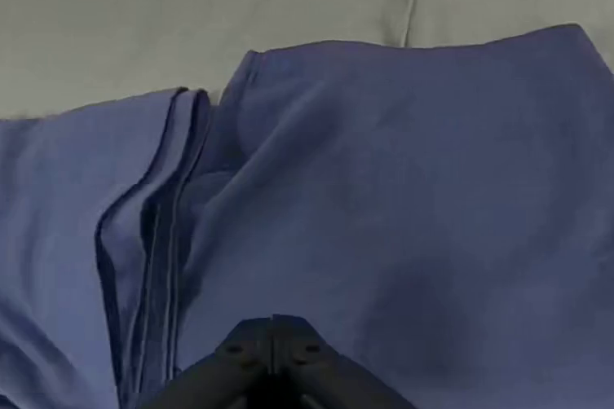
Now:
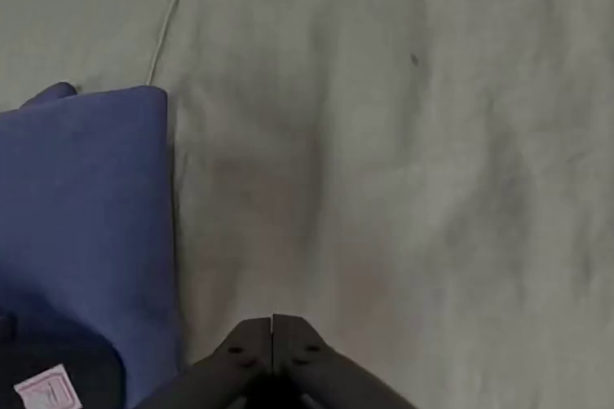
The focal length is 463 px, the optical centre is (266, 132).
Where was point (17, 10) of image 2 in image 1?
out of view
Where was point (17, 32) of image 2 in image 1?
out of view
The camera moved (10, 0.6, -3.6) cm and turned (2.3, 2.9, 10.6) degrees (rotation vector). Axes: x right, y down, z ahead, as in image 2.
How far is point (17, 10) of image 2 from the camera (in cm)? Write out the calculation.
Match in image 1: out of view, so can't triangulate
Estimated depth ≈ 35.5 cm
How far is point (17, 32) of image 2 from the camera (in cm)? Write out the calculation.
Match in image 1: out of view, so can't triangulate
Estimated depth ≈ 33.5 cm
